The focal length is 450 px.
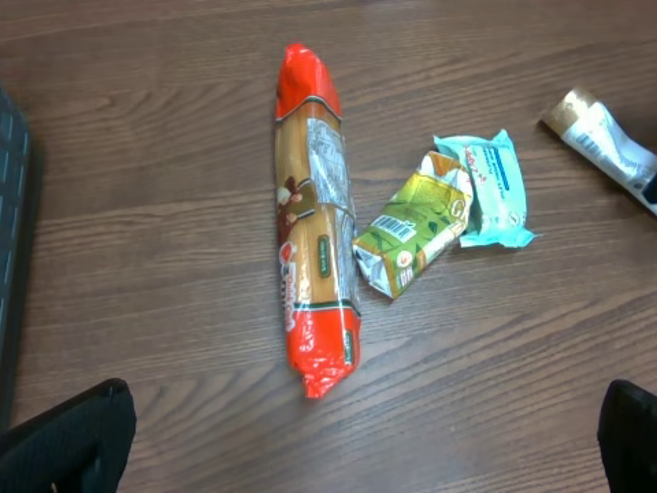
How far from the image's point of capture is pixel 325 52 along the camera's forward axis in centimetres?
47.0

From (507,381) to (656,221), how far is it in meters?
0.231

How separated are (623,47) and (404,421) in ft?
1.580

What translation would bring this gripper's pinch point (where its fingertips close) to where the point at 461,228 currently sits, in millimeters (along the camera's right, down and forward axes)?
(109, -50, 278)

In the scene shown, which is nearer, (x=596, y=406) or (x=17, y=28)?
(x=596, y=406)

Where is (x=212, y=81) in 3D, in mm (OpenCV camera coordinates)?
(-116, -166, 456)

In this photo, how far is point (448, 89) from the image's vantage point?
0.461m

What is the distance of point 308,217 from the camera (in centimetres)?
35.7

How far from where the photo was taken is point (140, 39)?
0.468 metres

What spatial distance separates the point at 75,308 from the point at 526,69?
1.650 ft

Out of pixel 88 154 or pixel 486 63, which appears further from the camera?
pixel 486 63

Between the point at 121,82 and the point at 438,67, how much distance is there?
1.065 feet

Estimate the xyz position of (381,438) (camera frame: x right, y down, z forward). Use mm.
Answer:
(44, 158, 362)

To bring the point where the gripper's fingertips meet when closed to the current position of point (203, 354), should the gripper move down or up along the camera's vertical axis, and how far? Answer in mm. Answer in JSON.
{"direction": "down", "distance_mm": 56}

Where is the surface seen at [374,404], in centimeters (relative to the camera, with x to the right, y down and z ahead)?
(3.9, 13.2, 36.9)

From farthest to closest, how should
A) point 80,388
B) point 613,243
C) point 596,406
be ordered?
point 613,243 → point 80,388 → point 596,406

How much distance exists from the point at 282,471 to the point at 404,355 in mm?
135

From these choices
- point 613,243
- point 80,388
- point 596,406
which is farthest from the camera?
point 613,243

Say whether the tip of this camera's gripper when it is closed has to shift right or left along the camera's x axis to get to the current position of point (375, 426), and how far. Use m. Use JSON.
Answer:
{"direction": "right", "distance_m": 0.034}

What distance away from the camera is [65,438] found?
74 millimetres

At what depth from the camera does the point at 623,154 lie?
40.1 cm

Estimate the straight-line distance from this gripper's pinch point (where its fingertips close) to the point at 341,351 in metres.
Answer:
0.230

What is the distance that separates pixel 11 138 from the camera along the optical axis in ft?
1.185

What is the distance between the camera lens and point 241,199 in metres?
0.419

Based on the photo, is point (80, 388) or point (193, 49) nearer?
point (80, 388)

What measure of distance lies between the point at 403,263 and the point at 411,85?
8.47 inches

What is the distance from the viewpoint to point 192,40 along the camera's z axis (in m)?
0.470
